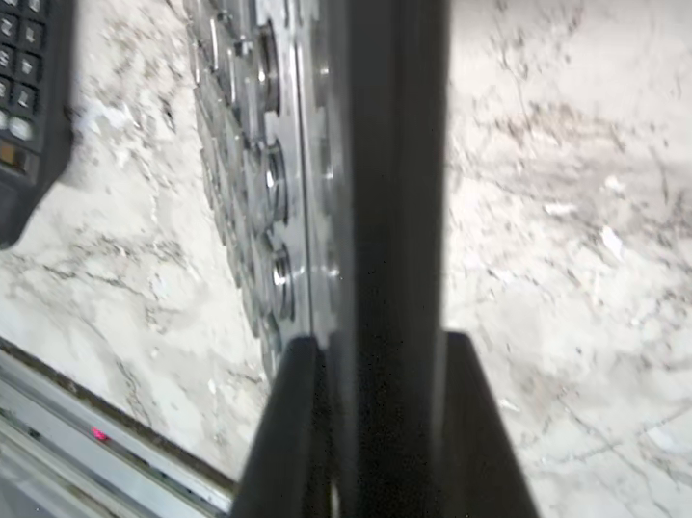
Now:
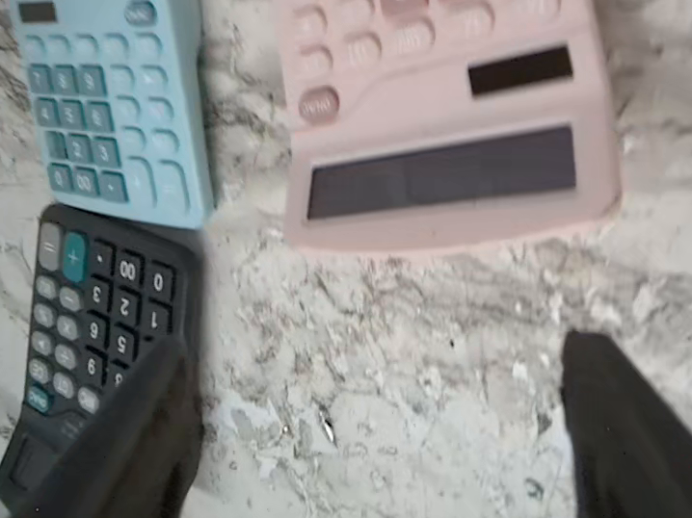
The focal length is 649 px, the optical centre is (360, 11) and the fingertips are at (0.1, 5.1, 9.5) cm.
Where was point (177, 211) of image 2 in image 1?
out of view
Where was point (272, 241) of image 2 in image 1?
out of view
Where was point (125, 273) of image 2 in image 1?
[8, 0]
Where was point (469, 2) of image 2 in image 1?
out of view
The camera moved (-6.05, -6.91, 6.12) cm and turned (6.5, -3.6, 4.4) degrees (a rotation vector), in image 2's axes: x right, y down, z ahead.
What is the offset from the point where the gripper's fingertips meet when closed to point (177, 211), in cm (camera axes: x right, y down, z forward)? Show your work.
Same point in image 1: out of view, so can't triangulate
Depth ≈ 29.8 cm
Right of the camera ≈ -8.4 cm
Down from the camera ≈ 8.6 cm
From the fingertips = (right, down, depth) - fingertips = (-8.4, 8.6, 29.8) - (0.1, 5.1, 9.5) = (-8.5, 3.5, 20.3) cm
Between the fingers? no
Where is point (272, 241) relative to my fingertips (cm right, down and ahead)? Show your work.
Same point in image 1: out of view, so can't triangulate
Depth ≈ 29.1 cm
Right of the camera ≈ -4.0 cm
Down from the camera ≈ 9.6 cm
From the fingertips = (right, down, depth) - fingertips = (-4.0, 9.6, 29.1) - (0.1, 5.1, 9.5) = (-4.1, 4.5, 19.6) cm
Between the fingers? no
